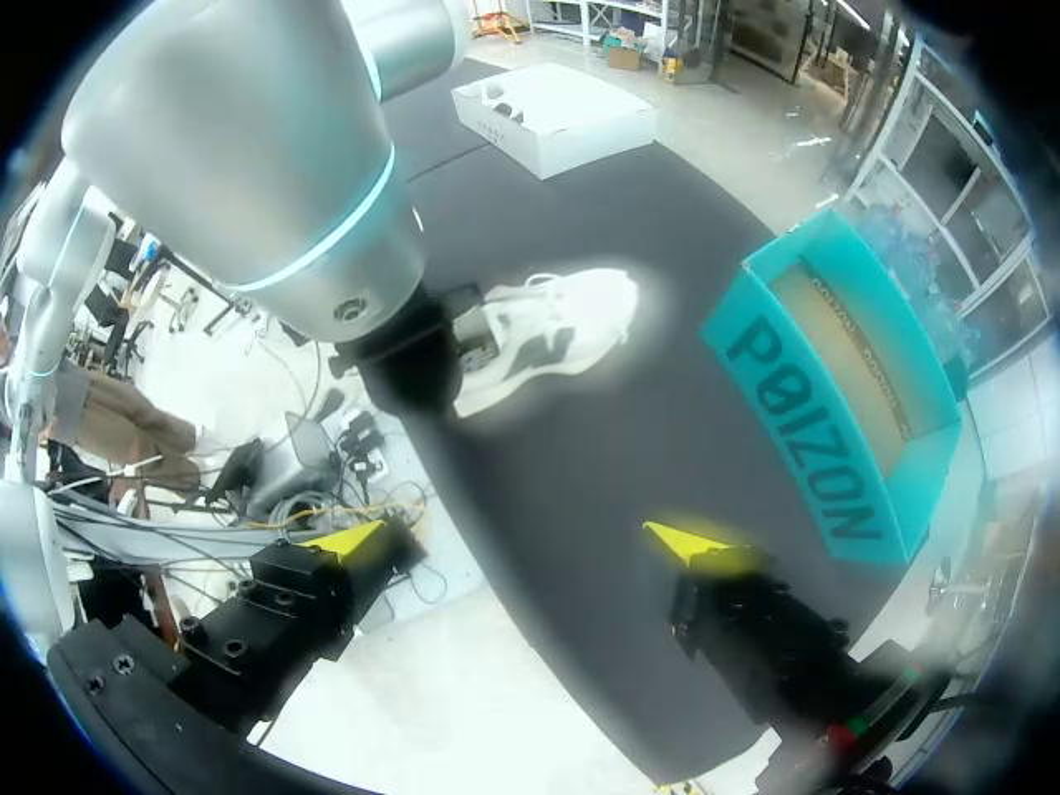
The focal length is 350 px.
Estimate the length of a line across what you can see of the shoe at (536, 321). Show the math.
Real span: about 11.3 cm
Edges: (522, 284), (556, 373)
Span in the image = sqrt((556 - 522)^2 + (373 - 284)^2) = 95 px
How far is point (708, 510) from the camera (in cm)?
36.8
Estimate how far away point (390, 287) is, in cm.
15.1
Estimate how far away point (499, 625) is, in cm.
101.0
